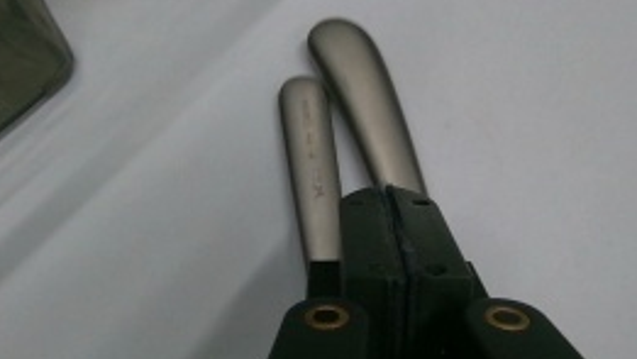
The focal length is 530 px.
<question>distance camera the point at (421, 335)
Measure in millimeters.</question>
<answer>I'd estimate 74 mm.</answer>
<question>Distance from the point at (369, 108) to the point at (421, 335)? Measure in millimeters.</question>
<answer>Best guess: 78 mm.</answer>
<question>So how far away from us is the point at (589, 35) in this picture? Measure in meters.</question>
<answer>The depth is 0.160 m.</answer>
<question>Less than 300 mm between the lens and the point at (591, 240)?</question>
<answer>Yes.</answer>
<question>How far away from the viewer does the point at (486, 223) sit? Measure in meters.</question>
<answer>The depth is 0.130 m.</answer>
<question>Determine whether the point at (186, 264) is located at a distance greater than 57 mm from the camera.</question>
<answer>Yes.</answer>
